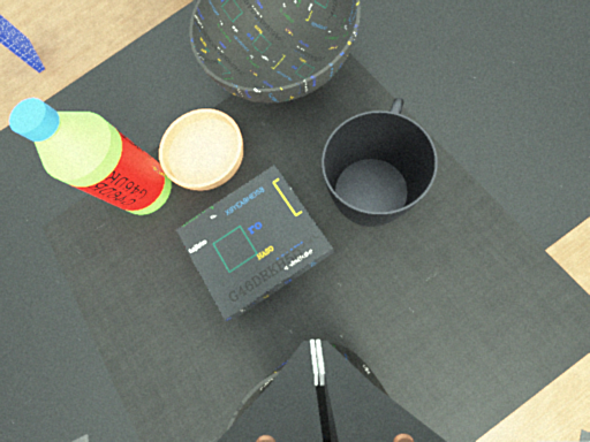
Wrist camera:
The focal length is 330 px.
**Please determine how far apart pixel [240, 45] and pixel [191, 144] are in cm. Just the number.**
14

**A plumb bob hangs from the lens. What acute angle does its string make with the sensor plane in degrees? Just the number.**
73

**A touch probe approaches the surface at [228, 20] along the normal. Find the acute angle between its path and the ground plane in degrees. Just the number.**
38

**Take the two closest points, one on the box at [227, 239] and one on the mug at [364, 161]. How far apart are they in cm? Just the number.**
3

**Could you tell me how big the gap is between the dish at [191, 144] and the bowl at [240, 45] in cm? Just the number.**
3

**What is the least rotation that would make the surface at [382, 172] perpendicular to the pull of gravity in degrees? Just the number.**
0

